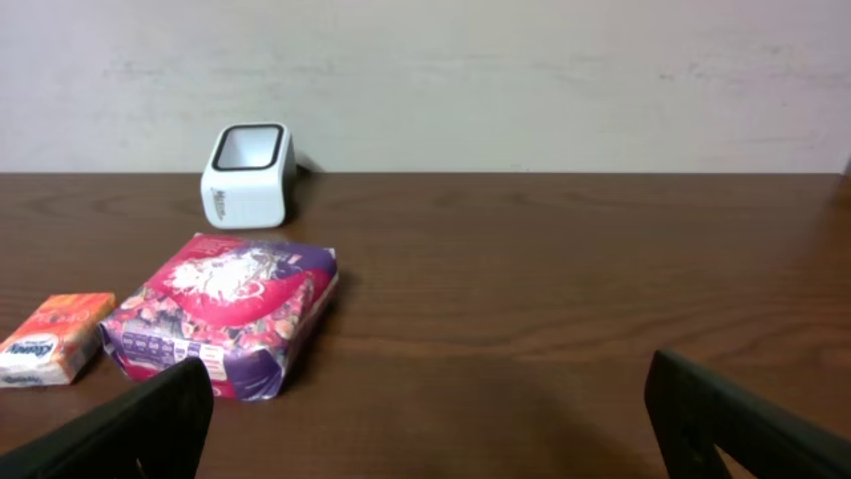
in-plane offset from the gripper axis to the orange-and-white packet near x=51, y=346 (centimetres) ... 25.6 left and 11.9 down
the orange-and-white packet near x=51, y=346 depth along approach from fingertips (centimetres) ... 16.2
